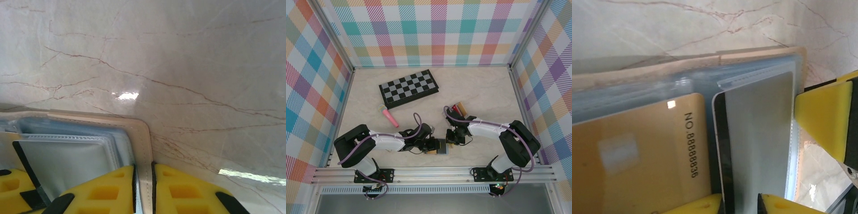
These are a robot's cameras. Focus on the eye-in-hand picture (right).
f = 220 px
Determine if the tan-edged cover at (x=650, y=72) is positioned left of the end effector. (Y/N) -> Y
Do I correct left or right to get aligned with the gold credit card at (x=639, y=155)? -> left
